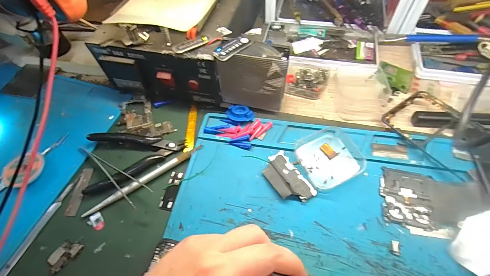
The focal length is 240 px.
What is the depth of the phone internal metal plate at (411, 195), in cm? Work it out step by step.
Edge pixels: (382, 167), (436, 229)
Physical span parallel to the image plane ≈ 8.4 cm
Span in the image = √((436 − 382)² + (229 − 167)²) = 82 px
Distance from the camera = focal length × physical span ÷ span in the image = 240 × 8.4 ÷ 82 = 24.6 cm
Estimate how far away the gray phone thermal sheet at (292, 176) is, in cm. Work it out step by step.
Edge pixels: (268, 156), (306, 201)
Physical span parallel to the image plane ≈ 6.4 cm
Span in the image = √((306 − 268)² + (201 − 156)²) = 59 px
Distance from the camera = focal length × physical span ÷ span in the image = 240 × 6.4 ÷ 59 = 26.0 cm
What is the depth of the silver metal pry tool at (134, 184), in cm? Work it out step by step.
Edge pixels: (80, 217), (202, 145)
Physical span parallel to the image plane ≈ 16.2 cm
Span in the image = √((202 − 80)² + (217 − 145)²) = 142 px
Distance from the camera = focal length × physical span ÷ span in the image = 240 × 16.2 ÷ 142 = 27.4 cm
